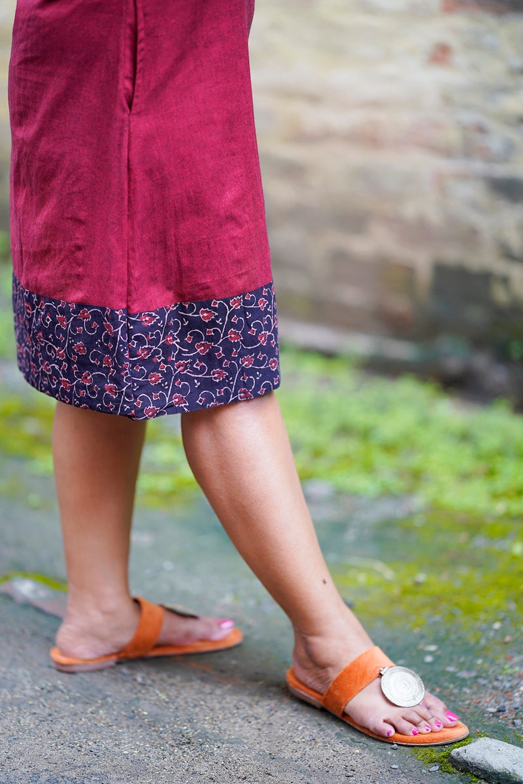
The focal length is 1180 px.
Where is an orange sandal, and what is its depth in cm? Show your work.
Pixel: (145, 643)
Edge pixels: (52, 661), (238, 630)
Size in pixels = √((238 − 52)² + (661 − 630)²) = 189 px
Actual size ≈ 23.6 cm
Distance = focal length × actual size ÷ size in pixels = 1180 × 23.6 ÷ 189 = 147.3 cm
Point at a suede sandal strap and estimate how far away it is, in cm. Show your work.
Pixel: (354, 679)
Edge pixels: (325, 707), (382, 651)
Size in pixels = √((382 − 325)² + (707 − 651)²) = 80 px
Actual size ≈ 9.0 cm
Distance = focal length × actual size ÷ size in pixels = 1180 × 9.0 ÷ 80 = 132.8 cm
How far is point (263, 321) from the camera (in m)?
1.267
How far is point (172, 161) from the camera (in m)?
1.210
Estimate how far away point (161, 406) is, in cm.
125.0
